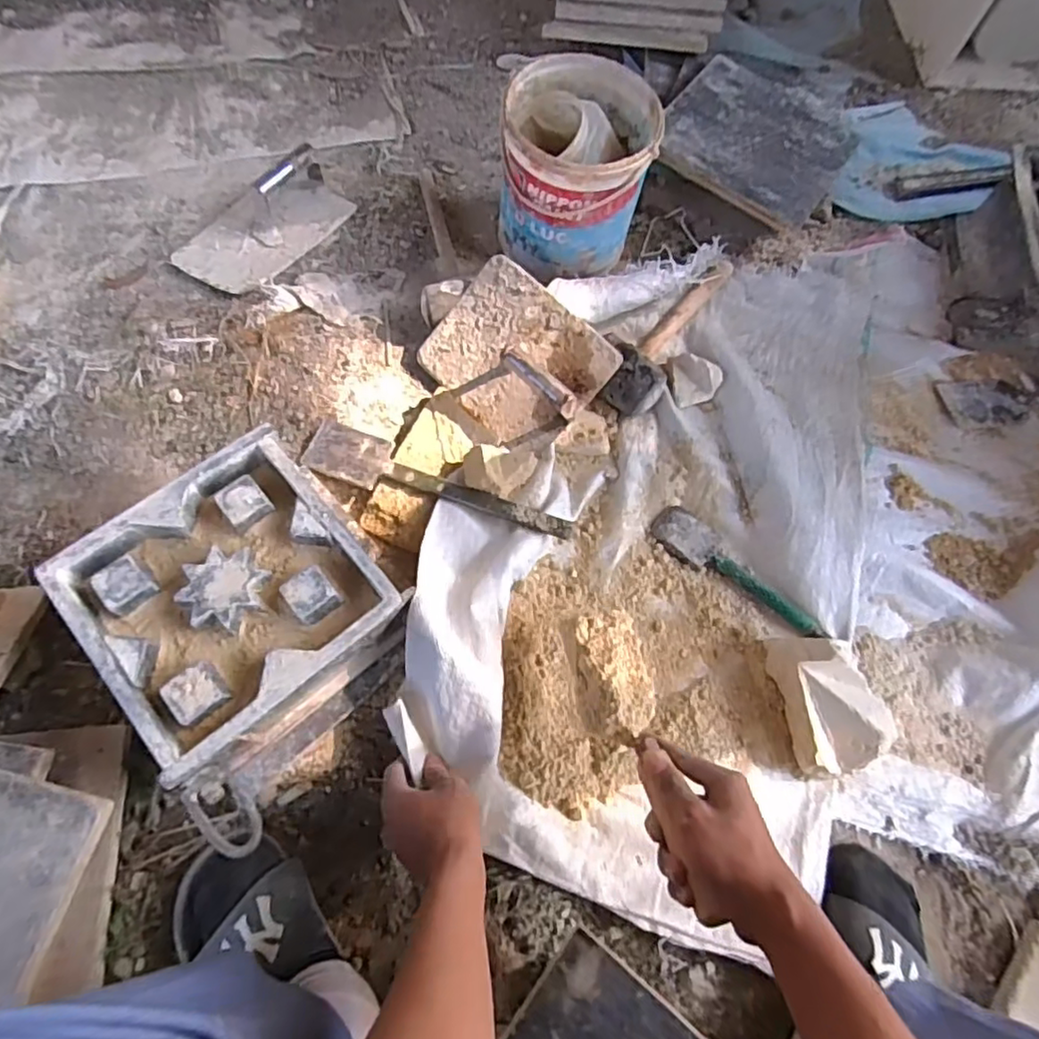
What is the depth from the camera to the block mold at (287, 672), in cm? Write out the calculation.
Edges: (112, 696), (358, 541)
Physical size across the view ≈ 27.7 cm
Apparent size = √((358 − 112)² + (696 − 541)²) = 291 px
Focal length ≈ 630 px
Distance = focal length × physical size / apparent size = 630 × 27.7 / 291 = 60.0 cm
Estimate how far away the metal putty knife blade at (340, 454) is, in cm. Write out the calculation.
Edges: (310, 440), (384, 470)
Physical size across the view ≈ 9.2 cm
Apparent size = √((384 − 310)² + (470 − 440)²) = 80 px
Distance = focal length × physical size / apparent size = 630 × 9.2 / 80 = 72.5 cm
